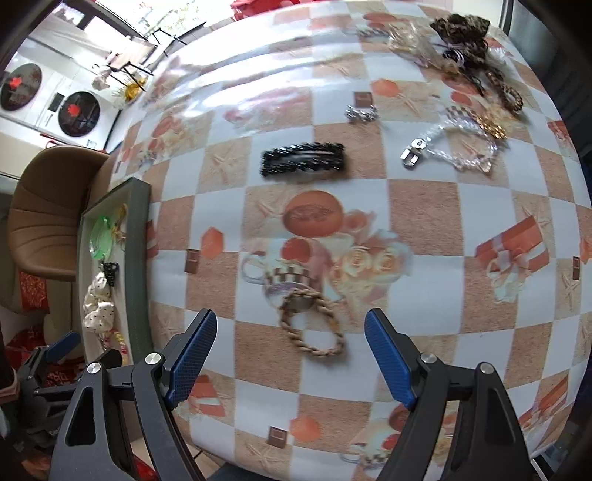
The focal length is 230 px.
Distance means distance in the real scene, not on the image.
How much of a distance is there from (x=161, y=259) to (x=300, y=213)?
178 millimetres

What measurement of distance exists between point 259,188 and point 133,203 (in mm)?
176

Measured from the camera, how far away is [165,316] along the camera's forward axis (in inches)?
9.22

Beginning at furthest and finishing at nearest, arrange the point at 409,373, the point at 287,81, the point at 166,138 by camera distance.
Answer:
the point at 166,138, the point at 287,81, the point at 409,373

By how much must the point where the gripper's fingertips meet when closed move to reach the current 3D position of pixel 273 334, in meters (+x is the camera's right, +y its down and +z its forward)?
(-0.016, 0.034, 0.060)

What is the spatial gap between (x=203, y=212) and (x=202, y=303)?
3.80 inches

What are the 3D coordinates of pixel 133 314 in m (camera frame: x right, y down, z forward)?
(-0.189, 0.074, 0.221)

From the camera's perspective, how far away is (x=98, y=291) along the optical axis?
253 millimetres

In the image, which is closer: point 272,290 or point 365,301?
point 365,301

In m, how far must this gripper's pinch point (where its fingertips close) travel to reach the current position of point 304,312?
0.056

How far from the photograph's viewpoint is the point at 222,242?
217mm

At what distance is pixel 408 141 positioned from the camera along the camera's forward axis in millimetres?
170

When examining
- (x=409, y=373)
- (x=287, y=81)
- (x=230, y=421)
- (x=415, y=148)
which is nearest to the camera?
(x=409, y=373)

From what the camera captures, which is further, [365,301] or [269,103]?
[269,103]

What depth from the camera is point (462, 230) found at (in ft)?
0.487

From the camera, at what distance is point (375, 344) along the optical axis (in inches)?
3.82

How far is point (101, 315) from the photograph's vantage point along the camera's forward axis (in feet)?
0.789

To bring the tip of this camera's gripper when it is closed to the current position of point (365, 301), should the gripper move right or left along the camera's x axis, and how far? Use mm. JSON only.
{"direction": "right", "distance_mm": 58}

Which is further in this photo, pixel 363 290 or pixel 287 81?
pixel 287 81

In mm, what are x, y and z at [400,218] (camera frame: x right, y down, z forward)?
(88, -27, 167)

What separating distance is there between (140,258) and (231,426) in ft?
0.748

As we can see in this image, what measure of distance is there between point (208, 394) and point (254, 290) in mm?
135

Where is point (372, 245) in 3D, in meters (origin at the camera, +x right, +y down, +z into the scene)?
(0.065, -0.006, 0.173)

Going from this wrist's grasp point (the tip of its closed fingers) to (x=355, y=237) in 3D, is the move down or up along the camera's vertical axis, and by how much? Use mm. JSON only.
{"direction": "up", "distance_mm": 49}

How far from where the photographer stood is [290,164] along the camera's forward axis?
0.195 meters

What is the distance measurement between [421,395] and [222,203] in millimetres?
224

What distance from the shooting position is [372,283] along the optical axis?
0.555 ft
